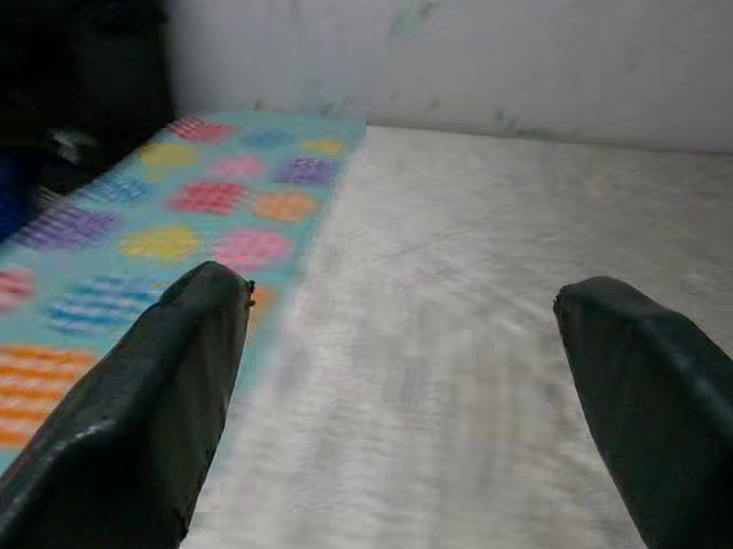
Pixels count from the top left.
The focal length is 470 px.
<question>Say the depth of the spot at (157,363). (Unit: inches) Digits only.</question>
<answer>2.5</answer>
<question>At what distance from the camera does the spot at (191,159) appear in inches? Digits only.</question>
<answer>42.5</answer>
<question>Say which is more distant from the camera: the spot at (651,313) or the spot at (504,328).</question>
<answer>spot at (504,328)</answer>
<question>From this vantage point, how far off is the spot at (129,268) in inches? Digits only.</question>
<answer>28.7</answer>
